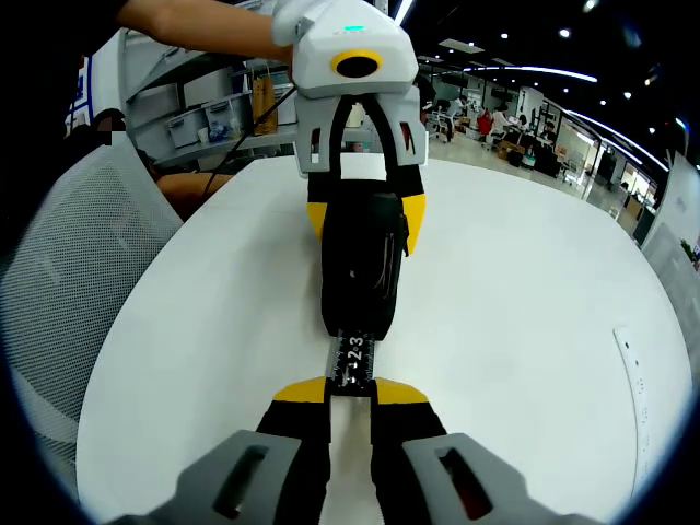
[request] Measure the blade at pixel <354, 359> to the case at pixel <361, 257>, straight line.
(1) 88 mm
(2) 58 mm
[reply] 2
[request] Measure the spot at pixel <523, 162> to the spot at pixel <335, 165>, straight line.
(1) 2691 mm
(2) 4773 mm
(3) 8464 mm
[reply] 2
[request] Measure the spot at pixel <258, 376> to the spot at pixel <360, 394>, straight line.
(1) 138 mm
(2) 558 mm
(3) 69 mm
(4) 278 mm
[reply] 3
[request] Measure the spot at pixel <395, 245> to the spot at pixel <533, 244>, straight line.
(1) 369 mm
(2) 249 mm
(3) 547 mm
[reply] 2
